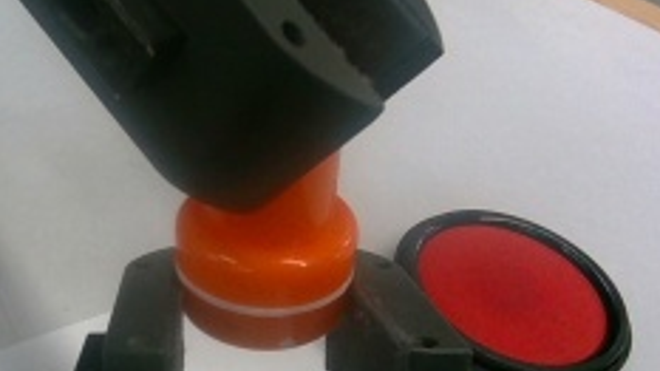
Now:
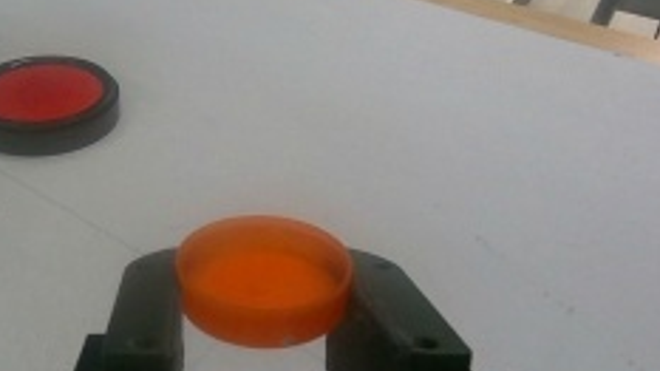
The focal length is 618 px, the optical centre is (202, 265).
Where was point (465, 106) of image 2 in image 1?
out of view
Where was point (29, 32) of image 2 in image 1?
[438, 136]
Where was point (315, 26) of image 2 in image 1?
out of view
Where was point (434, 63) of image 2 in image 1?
out of view
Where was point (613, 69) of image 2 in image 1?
out of view
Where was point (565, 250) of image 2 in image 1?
out of view
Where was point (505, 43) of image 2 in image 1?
out of view
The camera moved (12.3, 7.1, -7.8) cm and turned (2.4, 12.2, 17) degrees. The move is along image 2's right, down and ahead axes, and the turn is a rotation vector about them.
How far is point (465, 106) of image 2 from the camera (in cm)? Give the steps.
Match in image 1: out of view, so can't triangulate
Depth by eye ≈ 29.8 cm
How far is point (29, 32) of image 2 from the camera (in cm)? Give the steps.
Match in image 1: (438, 136)
Lens distortion: small
With the camera's turn undone = (438, 136) rotated by (-2.4, -12.2, -17) degrees = (256, 127)
Shift in x = 256 − 29 = 227 px
Pixels from centre = 256 − 202 = 54 px
Depth = (focal length × move right − pixels from centre × move ahead) / shift = (618 × 12.3 − 54 × (-7.8)) / 227 = (7601.4 − (-421.2)) / 227 = 8022.6 / 227 = 35.3 cm
